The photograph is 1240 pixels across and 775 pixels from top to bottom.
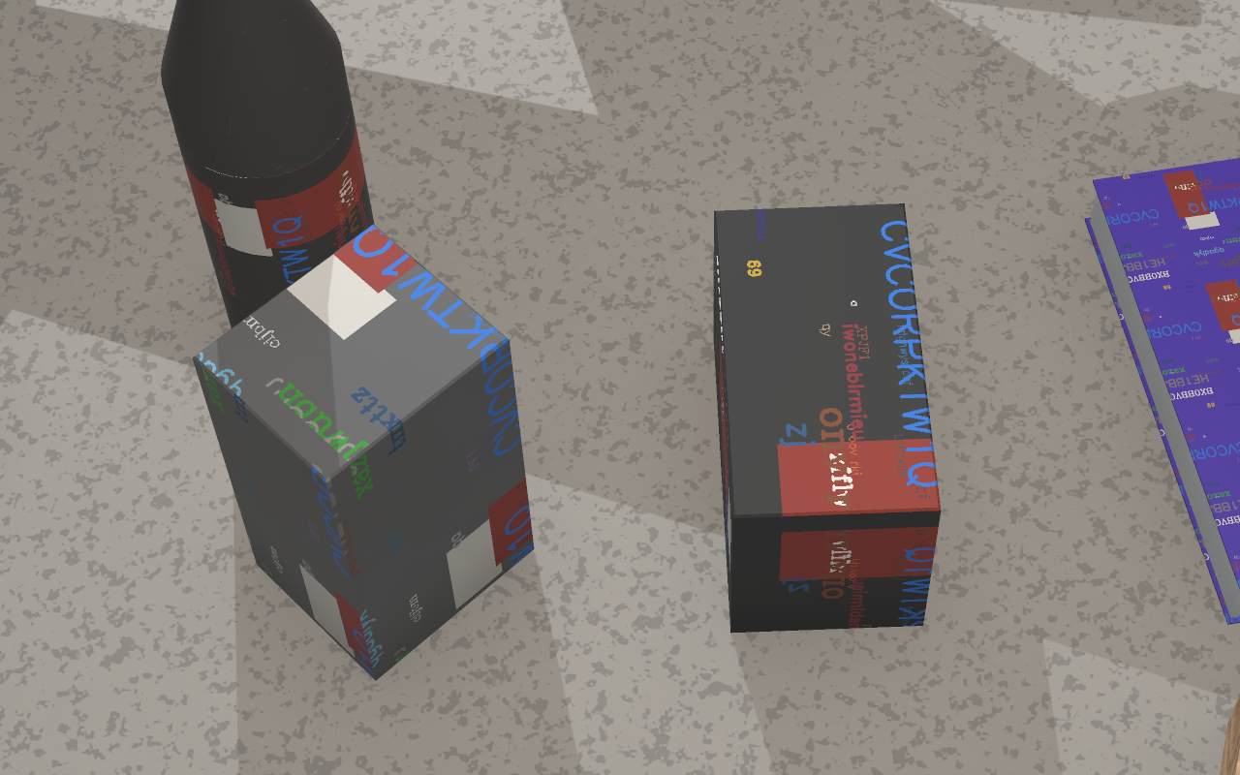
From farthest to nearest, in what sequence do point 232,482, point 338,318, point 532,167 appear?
point 532,167 > point 232,482 > point 338,318

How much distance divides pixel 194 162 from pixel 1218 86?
41.3 cm

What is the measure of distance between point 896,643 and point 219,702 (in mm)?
231

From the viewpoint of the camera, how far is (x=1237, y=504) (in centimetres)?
80.8

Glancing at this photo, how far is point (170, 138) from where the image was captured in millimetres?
947

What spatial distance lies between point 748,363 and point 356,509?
0.470 feet

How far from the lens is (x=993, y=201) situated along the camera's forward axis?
916 millimetres

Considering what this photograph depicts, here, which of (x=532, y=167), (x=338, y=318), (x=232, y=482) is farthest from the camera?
(x=532, y=167)

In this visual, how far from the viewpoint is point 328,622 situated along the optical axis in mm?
805

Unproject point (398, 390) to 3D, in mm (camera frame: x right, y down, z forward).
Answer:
(-67, 1, 719)

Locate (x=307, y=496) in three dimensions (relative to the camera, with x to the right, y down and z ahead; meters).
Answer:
(-0.096, 0.033, 0.727)

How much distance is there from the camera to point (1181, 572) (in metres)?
0.82

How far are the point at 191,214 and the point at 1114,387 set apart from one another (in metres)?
0.36

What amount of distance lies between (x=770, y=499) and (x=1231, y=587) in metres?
0.17

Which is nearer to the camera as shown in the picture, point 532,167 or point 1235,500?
point 1235,500

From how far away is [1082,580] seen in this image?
820 mm

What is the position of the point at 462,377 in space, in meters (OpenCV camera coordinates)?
(-0.048, -0.003, 0.722)

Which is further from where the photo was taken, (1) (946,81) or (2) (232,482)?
(1) (946,81)

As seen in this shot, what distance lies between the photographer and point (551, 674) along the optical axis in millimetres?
806

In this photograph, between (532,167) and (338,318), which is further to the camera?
(532,167)

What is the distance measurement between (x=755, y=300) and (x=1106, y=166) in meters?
0.20

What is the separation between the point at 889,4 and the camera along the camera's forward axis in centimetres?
97.6

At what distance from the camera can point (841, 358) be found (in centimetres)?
78.2
